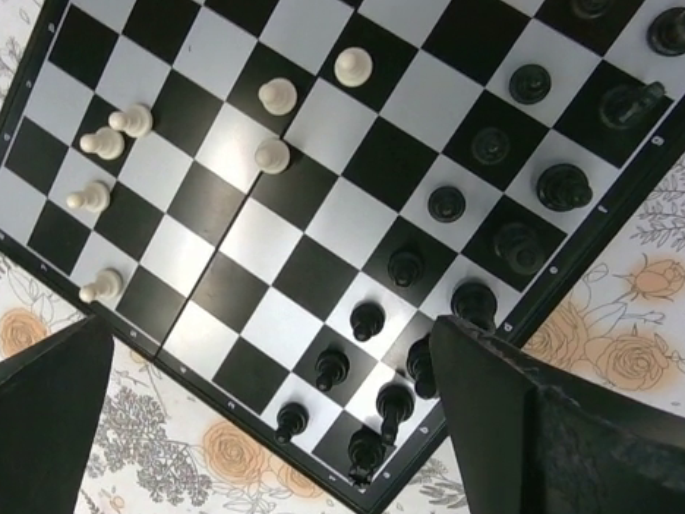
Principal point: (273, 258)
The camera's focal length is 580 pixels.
**Question:** Estimate the black pawn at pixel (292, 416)'s position minus the fingertip point, component-wise along the camera axes x right, y forward, z up, in millimetres.
**Answer:** (11, 136, -60)

